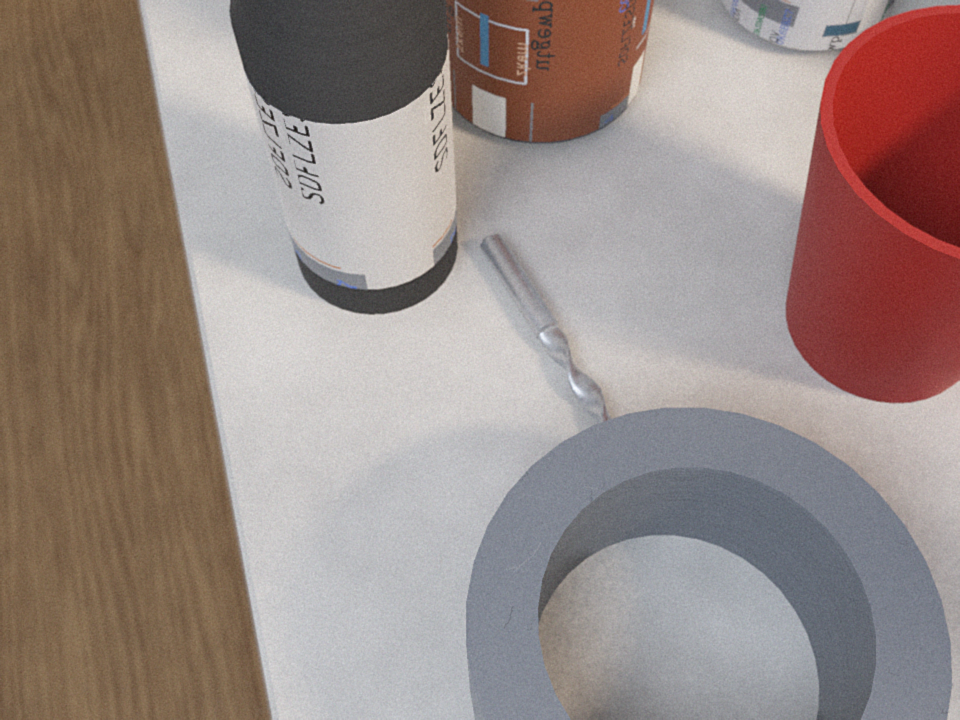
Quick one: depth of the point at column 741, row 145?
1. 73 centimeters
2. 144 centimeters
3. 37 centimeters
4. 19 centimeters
3.
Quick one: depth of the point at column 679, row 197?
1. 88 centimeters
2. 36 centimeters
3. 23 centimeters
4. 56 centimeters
2.
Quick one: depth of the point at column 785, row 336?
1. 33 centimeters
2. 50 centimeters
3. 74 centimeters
1.
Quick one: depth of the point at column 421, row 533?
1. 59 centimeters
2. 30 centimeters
2.
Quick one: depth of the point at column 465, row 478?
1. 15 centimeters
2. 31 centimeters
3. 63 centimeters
2.
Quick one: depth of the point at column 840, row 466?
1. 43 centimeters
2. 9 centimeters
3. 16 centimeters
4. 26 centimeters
4.
